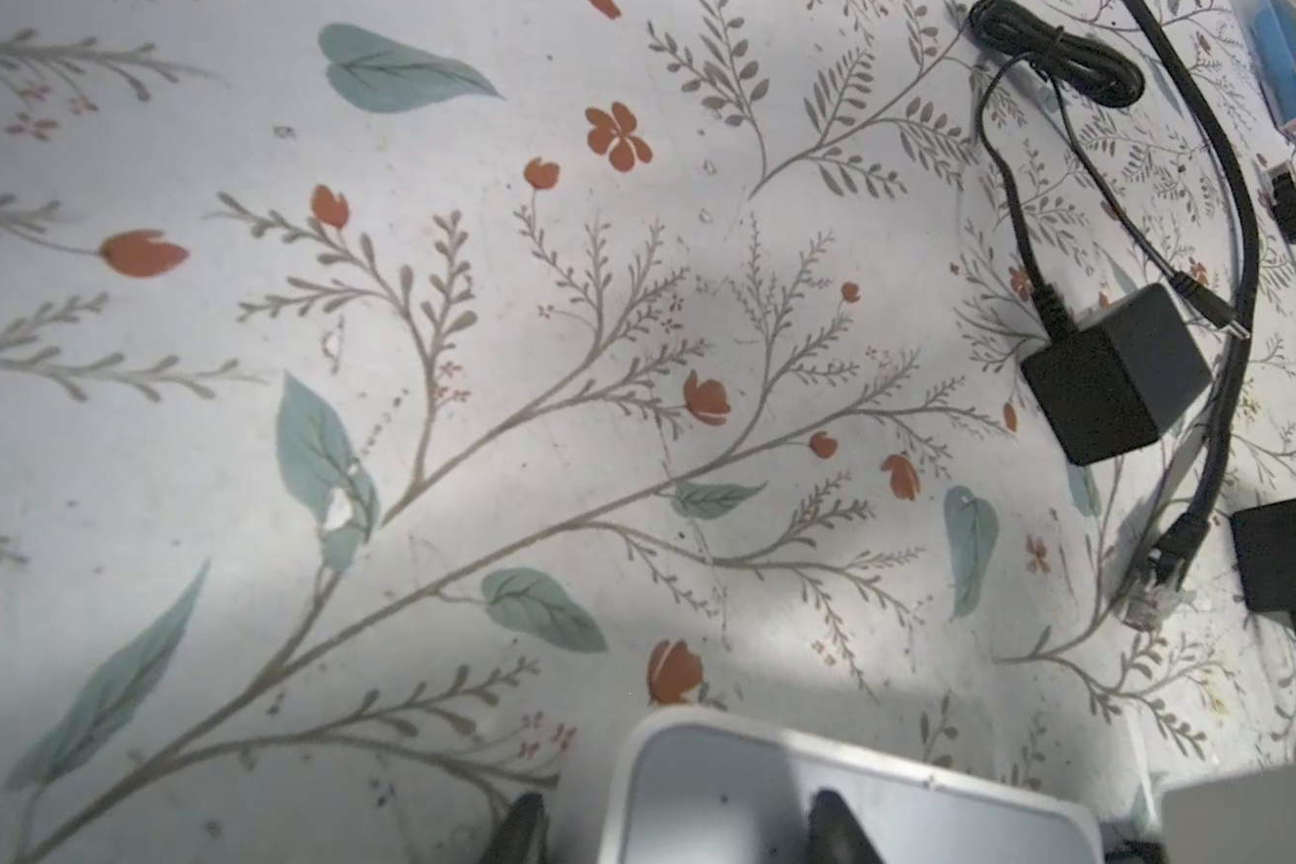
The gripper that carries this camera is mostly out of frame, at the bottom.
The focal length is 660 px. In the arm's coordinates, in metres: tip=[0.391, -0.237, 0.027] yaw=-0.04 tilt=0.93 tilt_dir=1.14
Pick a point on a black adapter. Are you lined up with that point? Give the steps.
Black adapter: at (1116, 376)
Where the gripper would land, going straight down: (671, 837)
Gap right in the picture: about 0.134 m
Gap up in the picture: about 0.097 m
Picture right, in the arm's axes = (cos(yaw), sin(yaw)) = (cos(-0.04), sin(-0.04)) = (0.999, -0.040)
Picture up, in the arm's axes = (-sin(yaw), cos(yaw)) = (0.040, 0.999)
Move = gap right * picture right + gap up * picture up = 0.134 * (0.999, -0.040) + 0.097 * (0.040, 0.999) = (0.138, 0.092) m
New position = tip + move = (0.391, -0.237) + (0.138, 0.092) = (0.529, -0.145) m
Length of the move = sqrt(0.138^2 + 0.092^2) = 0.166 m
Lined up (within 0.02 m)? 0.166 >= 0.02, so no
